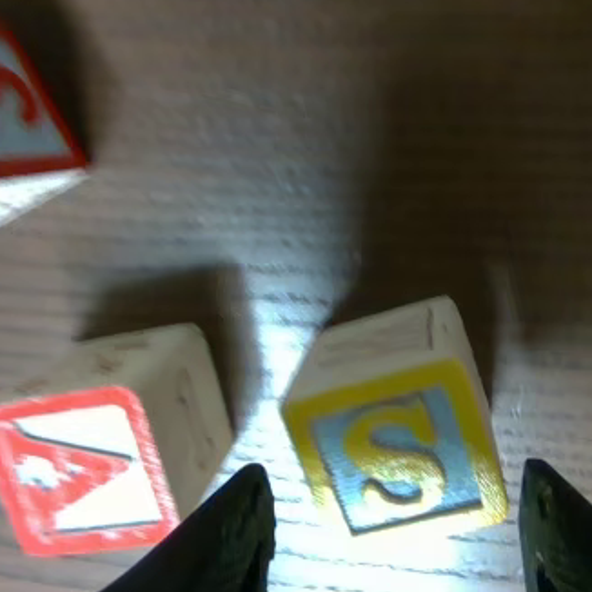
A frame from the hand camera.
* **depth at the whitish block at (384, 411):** 4 in.
